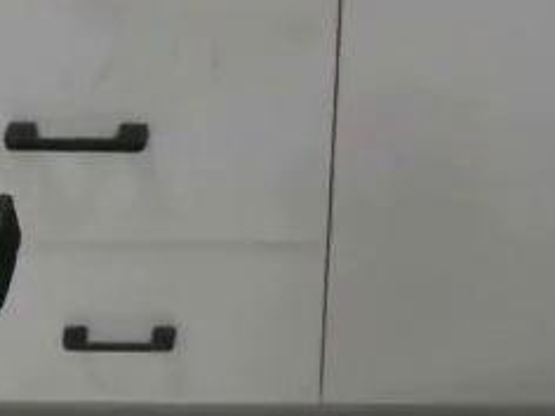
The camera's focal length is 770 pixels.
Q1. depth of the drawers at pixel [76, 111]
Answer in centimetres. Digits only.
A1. 55.9

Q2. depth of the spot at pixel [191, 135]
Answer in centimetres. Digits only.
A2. 57.0

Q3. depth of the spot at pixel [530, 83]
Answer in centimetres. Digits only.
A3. 54.6

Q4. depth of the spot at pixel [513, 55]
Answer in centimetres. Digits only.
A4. 53.3

